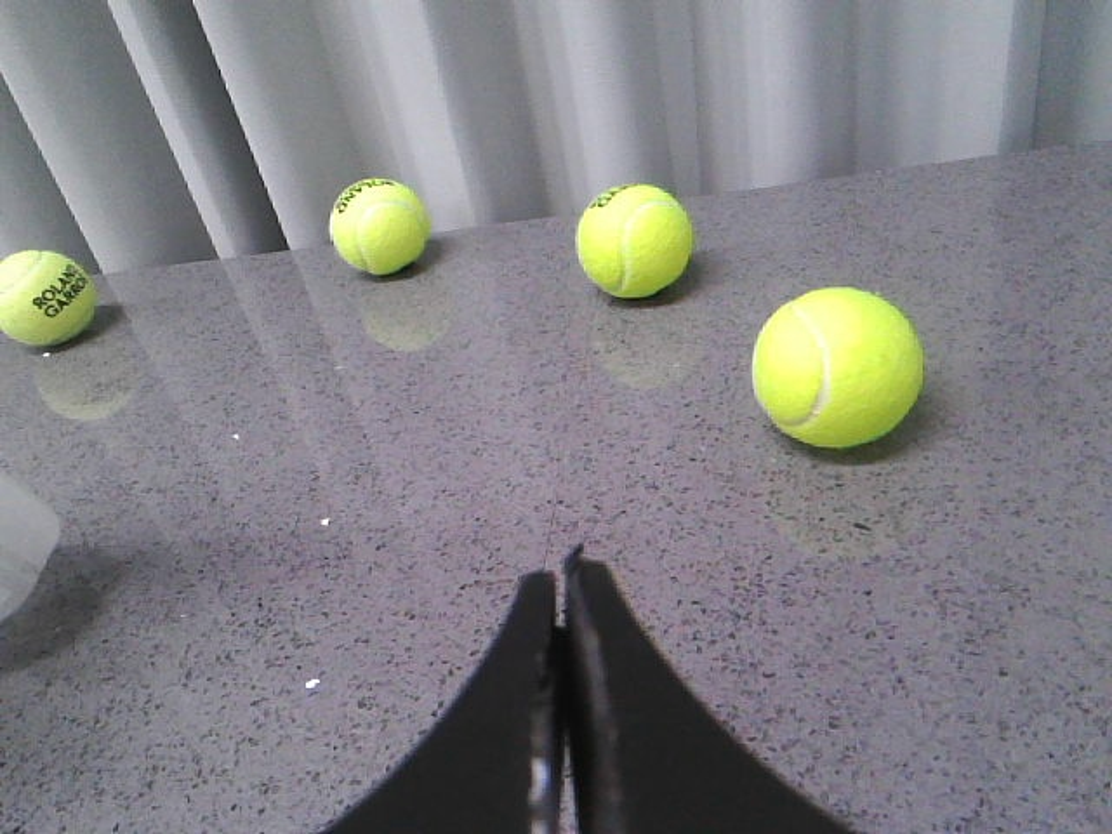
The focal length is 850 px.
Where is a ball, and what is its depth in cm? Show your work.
Location: (836, 355)
Edge pixels: (838, 287), (838, 447)
Apparent size = 447 - 287 = 160 px
Real size ≈ 6.5 cm
Distance from the camera = focal length * real size / apparent size = 850 * 6.5 / 160 = 34.5 cm
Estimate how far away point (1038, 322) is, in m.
0.418
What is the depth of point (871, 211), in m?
0.559
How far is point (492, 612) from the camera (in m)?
0.326
